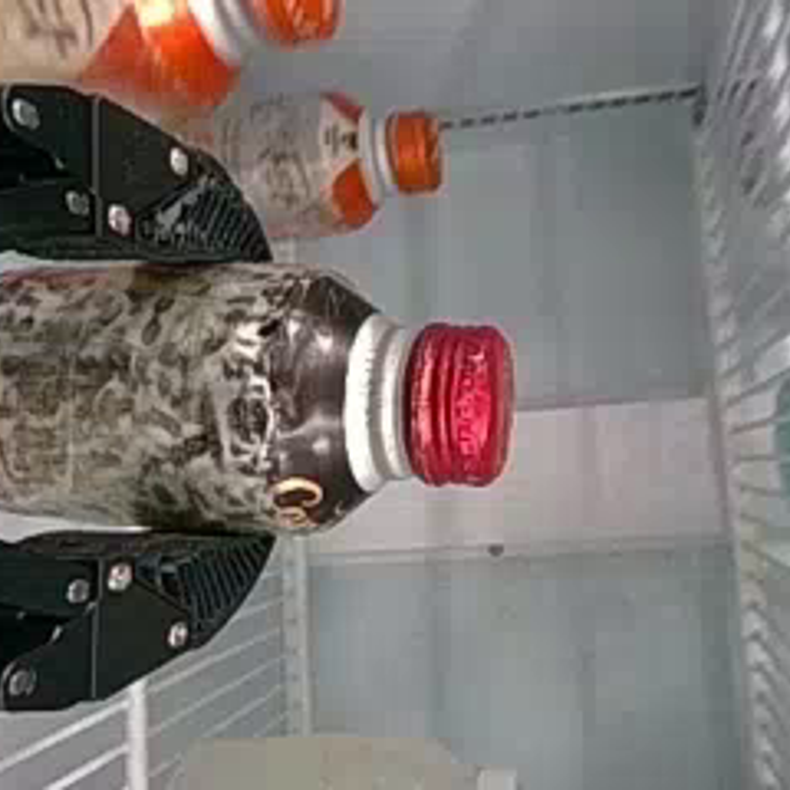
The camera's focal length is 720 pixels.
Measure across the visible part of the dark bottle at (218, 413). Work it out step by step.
Physical span ≈ 5.6 cm
Edges: (218, 268), (218, 531)
Span in the image = 531 - 268 = 263 px
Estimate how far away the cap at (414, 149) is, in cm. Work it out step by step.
Physical span ≈ 3.5 cm
Edges: (414, 113), (414, 192)
Span in the image = 192 - 113 = 79 px
Distance from the camera = focal length * physical span / span in the image = 720 * 3.5 / 79 = 31.9 cm
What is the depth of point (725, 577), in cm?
44.3
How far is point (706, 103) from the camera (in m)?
0.43
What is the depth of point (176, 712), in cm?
35.0
